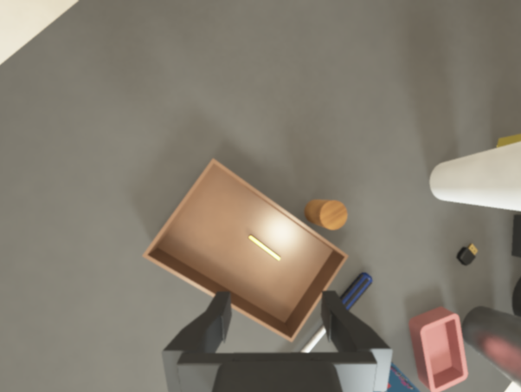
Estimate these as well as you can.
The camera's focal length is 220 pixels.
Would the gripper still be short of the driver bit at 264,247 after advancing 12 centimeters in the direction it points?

no

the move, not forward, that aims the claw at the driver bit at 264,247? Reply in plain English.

In the plane normal to the approach direction, the tool must move to align with the driver bit at 264,247 by 1.2 centimeters left and 0.2 centimeters up.

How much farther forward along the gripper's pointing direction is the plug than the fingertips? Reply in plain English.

In the pointing direction, the distance still to close between the jaws and the plug is 13.2 centimeters.

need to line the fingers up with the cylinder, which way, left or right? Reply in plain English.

With respect to the fingers, the cylinder is located on the right.

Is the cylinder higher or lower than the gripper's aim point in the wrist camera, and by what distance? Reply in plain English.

From the hand camera's perspective, the cylinder is offset from the gripper centerline by 4.5 centimeters up.

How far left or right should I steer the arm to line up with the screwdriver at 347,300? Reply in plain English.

Taken left-right from the claw, the screwdriver at 347,300 is located 8.2 centimeters right.

